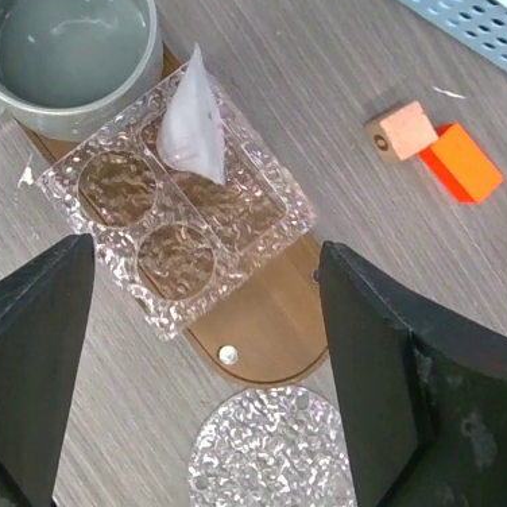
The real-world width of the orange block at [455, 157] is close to 3.3 cm.
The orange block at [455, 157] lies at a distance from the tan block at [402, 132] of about 4.1 cm.
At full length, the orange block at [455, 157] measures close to 4.9 cm.
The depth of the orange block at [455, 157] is 38.1 cm.
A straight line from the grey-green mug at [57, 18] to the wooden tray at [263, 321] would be 22.2 cm long.
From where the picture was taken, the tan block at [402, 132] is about 37.4 cm away.
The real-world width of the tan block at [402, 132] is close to 3.8 cm.
